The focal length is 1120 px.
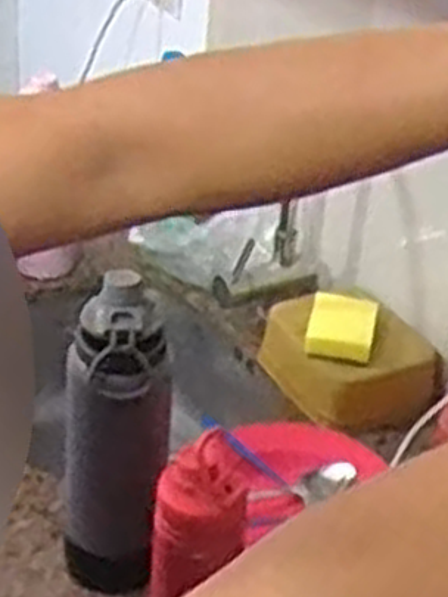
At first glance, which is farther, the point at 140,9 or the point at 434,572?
the point at 140,9

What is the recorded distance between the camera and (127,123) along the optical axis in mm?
549

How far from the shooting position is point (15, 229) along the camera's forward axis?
1.860ft

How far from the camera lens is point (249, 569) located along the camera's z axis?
0.34 metres

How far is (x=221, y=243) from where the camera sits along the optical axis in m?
1.42

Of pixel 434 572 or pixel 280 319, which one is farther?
pixel 280 319

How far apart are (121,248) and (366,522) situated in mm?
1074

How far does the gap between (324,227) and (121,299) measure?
0.55 m

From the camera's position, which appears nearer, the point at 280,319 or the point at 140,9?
the point at 280,319

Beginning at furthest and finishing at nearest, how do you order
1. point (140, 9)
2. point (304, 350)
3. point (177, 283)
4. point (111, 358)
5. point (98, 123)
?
point (140, 9)
point (177, 283)
point (304, 350)
point (111, 358)
point (98, 123)

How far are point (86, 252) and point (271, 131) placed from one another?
85.1 cm

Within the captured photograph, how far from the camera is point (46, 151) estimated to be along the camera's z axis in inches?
21.31

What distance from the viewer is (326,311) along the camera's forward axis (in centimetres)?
125.6

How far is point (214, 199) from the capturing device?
596 millimetres

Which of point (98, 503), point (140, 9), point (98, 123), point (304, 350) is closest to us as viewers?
point (98, 123)

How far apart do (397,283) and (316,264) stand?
0.11 m

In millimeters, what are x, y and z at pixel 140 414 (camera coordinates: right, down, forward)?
(-68, 96, 936)

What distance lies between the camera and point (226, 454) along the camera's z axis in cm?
83.9

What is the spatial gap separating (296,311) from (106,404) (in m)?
0.40

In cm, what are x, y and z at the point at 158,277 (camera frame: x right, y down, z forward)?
(-8.3, -2.7, 143.0)

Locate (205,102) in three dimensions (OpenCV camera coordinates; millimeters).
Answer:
(-9, -98, 557)

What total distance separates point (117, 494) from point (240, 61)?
0.53 metres

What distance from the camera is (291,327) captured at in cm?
126.5
